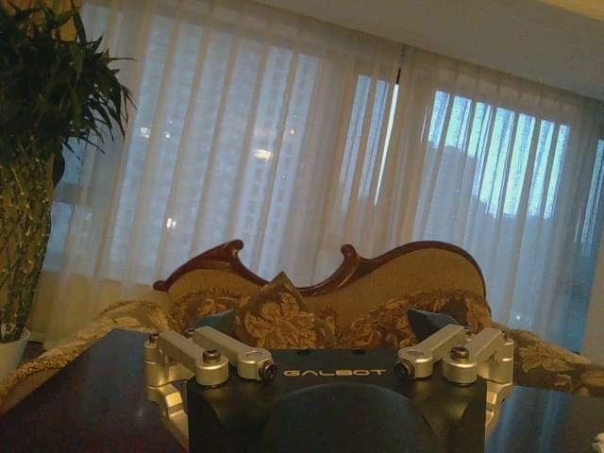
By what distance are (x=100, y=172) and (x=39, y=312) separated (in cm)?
92.9

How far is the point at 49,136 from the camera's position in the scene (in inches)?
61.10

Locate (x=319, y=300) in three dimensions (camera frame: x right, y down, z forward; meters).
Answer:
(0.076, 0.334, 1.804)

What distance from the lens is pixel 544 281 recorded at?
2.778 meters

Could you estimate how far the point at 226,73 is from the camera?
2372 millimetres

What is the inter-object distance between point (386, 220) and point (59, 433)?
2418mm

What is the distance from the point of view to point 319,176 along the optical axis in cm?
249.2

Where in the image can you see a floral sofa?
(312, 301)

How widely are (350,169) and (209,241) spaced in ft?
3.440

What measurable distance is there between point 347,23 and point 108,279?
84.80 inches

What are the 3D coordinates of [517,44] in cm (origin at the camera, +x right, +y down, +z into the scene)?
(121.1, -105.9, 208.6)

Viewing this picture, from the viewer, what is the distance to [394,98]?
2.563 m

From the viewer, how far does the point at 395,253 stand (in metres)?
1.933

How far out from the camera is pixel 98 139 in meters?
2.231

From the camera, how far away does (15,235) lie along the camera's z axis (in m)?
1.505
